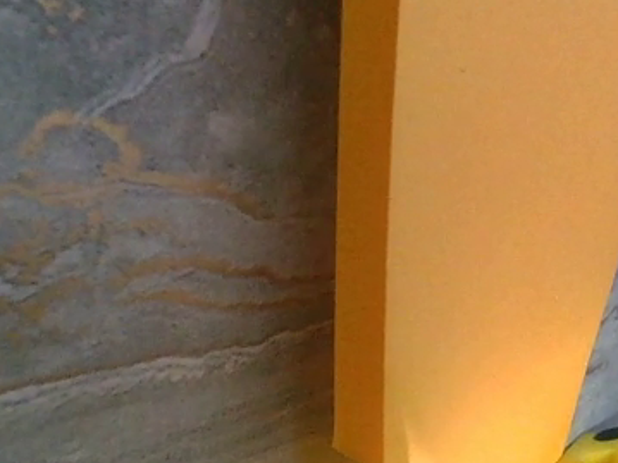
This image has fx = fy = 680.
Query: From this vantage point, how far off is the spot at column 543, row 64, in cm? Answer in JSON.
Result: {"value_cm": 9.7}
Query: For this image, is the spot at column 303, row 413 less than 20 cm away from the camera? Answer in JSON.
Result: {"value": true}
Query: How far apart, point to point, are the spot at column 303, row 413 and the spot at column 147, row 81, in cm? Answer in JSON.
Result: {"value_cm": 4.9}
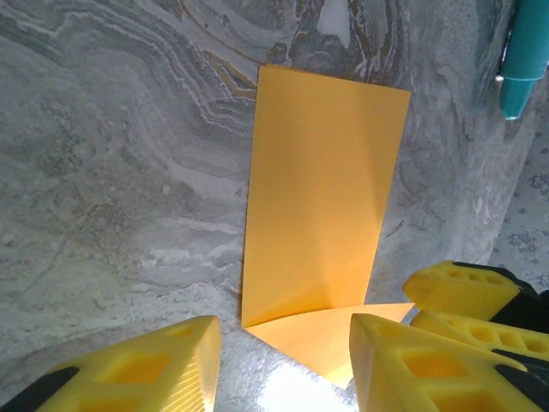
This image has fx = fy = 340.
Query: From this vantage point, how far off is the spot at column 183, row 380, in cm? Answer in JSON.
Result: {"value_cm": 6.3}
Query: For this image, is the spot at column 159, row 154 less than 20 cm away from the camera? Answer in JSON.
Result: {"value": true}
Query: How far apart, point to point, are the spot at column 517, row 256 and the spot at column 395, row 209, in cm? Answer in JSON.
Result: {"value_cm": 58.6}
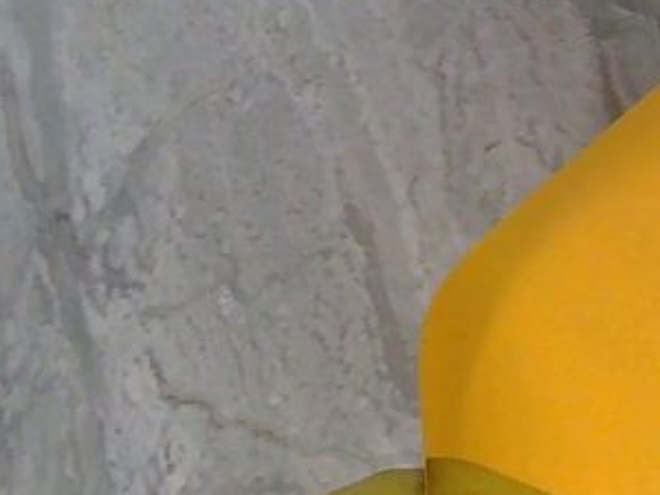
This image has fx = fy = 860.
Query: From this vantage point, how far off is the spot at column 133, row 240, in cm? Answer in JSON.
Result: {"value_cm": 21.7}
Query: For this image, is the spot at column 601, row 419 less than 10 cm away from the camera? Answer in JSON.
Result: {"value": false}
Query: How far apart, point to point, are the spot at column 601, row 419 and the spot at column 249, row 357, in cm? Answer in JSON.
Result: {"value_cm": 7.9}
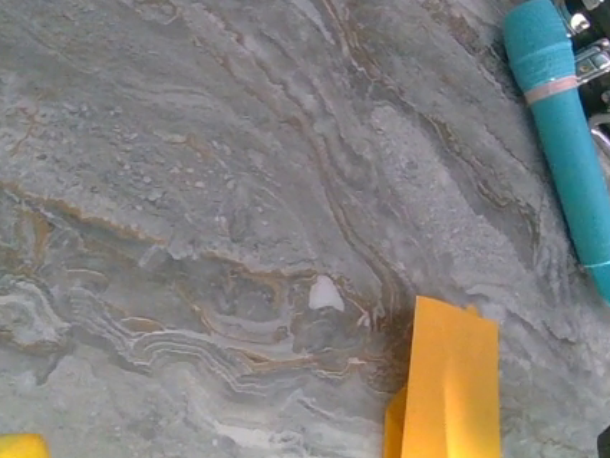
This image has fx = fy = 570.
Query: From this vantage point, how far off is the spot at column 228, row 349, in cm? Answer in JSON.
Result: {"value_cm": 24.7}
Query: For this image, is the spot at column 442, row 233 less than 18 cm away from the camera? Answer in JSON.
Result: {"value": false}
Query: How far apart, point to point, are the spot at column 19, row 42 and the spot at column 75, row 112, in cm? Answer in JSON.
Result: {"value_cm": 3.4}
